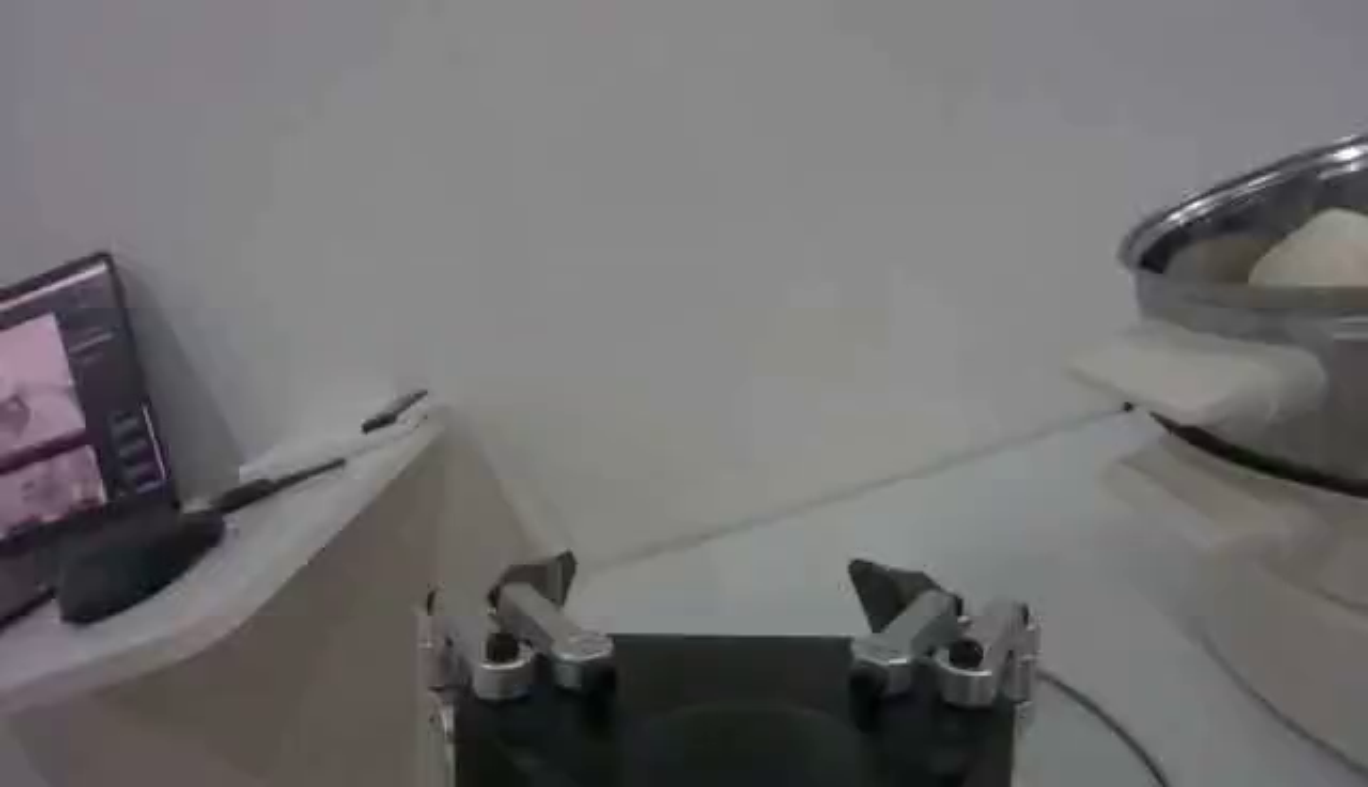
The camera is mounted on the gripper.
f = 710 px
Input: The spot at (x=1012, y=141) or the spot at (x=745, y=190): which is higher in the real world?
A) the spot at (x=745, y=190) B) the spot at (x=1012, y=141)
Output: A
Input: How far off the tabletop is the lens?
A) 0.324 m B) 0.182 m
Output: A
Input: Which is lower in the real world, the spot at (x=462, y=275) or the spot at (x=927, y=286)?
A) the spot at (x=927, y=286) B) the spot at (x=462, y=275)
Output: A
